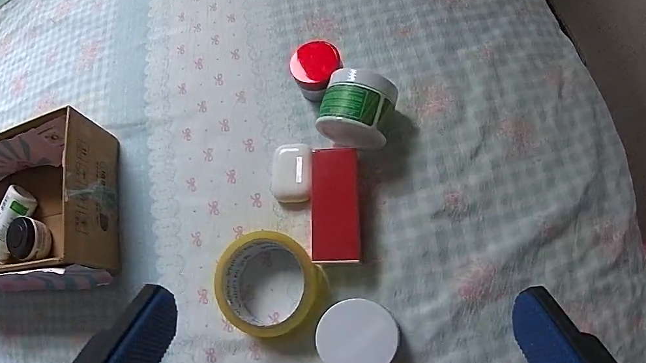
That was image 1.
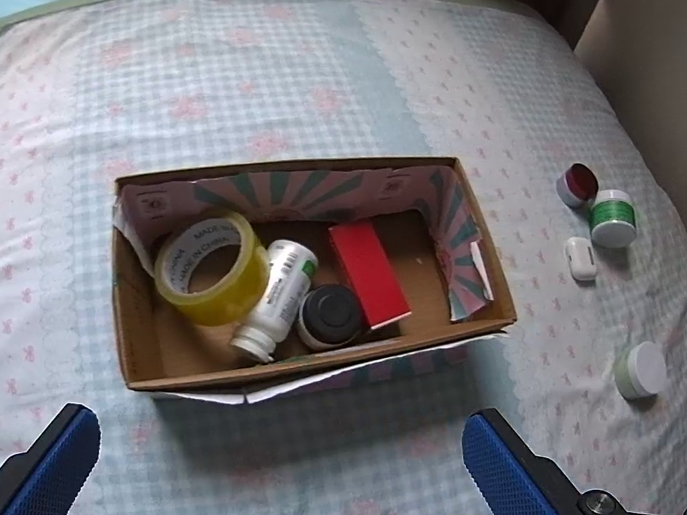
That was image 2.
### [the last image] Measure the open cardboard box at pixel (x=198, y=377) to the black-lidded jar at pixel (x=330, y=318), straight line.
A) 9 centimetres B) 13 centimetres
B

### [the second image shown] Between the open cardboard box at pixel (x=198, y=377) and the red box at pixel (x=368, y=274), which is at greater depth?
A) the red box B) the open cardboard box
A

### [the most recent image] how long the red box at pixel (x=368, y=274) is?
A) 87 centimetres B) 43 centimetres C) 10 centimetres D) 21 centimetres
C

